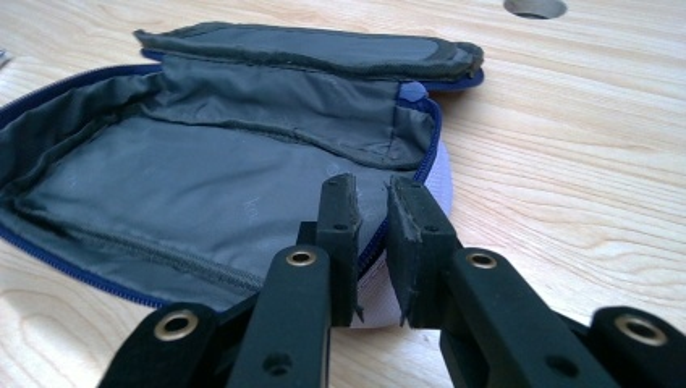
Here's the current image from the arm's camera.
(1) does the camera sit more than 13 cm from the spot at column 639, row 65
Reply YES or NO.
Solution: YES.
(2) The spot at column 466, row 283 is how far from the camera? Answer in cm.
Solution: 6.5
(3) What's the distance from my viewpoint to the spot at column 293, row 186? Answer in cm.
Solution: 18.6
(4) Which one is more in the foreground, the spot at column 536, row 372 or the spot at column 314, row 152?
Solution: spot at column 536, row 372
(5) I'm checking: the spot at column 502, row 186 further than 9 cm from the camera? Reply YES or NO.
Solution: YES.
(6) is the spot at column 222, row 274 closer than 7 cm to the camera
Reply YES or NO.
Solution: NO.
